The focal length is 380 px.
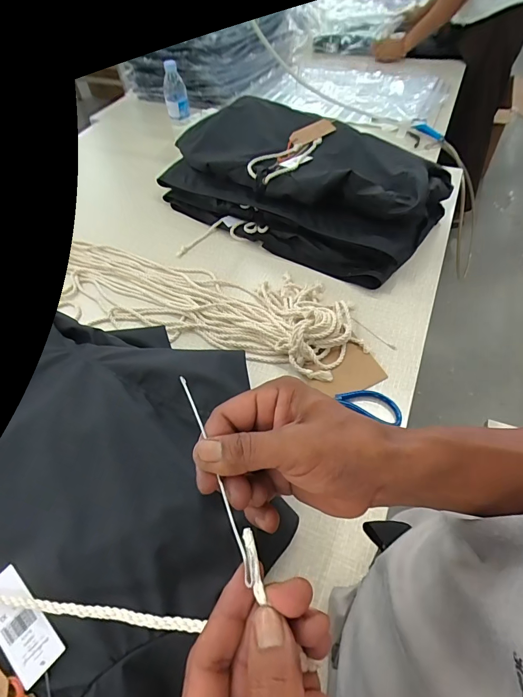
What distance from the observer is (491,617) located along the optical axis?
0.596 ft

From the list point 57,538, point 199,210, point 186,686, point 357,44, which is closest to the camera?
point 186,686

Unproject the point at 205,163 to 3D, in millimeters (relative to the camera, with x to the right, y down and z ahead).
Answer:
(-123, -408, 830)

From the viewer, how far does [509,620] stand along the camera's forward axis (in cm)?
17.3

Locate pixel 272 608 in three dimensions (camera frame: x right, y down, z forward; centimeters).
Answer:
(0.5, 12.3, 17.7)

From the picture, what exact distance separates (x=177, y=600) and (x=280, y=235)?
672mm

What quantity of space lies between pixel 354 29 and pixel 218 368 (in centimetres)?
172.6

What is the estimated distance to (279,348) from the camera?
0.628 meters

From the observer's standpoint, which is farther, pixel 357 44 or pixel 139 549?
pixel 357 44

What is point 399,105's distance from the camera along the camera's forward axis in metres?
1.218

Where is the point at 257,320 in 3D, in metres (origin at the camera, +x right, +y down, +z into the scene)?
(-0.007, -0.052, 0.686)

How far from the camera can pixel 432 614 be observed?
231 mm

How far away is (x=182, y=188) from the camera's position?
90.3 centimetres

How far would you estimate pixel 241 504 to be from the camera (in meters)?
0.212

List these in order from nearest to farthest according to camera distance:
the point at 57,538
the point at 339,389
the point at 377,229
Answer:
the point at 57,538 → the point at 339,389 → the point at 377,229

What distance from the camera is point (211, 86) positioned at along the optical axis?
49.30 inches

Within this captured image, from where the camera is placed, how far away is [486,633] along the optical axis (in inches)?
7.13

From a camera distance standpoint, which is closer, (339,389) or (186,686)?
(186,686)

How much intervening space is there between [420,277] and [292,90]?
97.2 centimetres

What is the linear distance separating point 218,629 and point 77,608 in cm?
17.2

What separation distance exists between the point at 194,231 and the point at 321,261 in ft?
1.087

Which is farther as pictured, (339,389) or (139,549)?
(339,389)

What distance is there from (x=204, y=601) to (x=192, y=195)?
0.821 m
